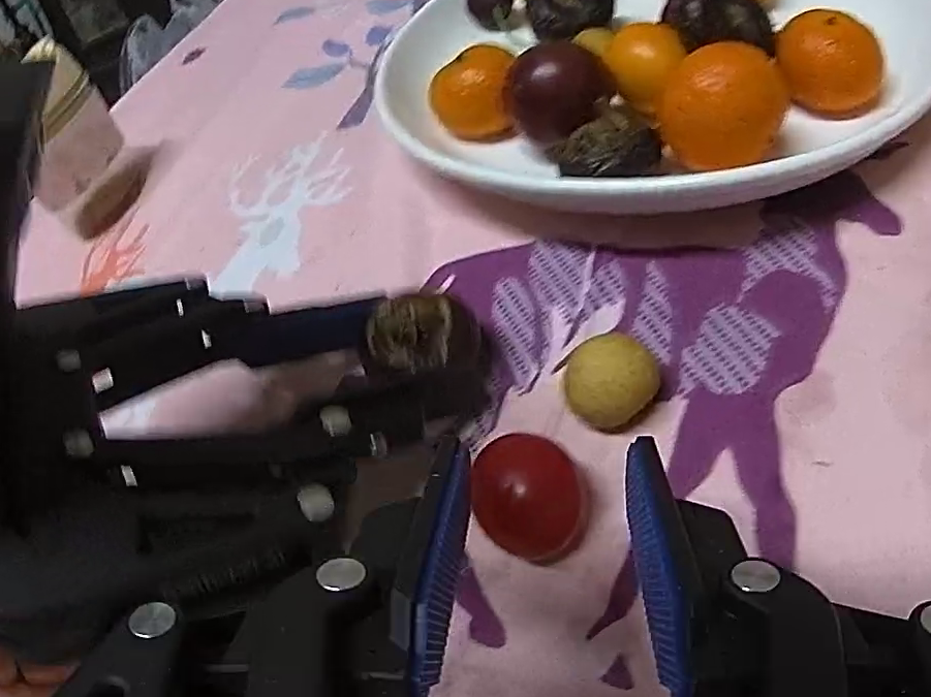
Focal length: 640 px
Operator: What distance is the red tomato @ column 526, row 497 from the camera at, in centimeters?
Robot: 14.4cm
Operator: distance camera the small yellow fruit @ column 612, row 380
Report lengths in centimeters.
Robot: 16.3cm
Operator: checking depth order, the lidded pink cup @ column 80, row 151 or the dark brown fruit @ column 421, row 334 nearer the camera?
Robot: The dark brown fruit
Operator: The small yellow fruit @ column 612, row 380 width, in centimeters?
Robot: 2.6cm
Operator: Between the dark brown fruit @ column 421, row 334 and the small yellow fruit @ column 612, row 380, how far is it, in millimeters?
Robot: 56mm
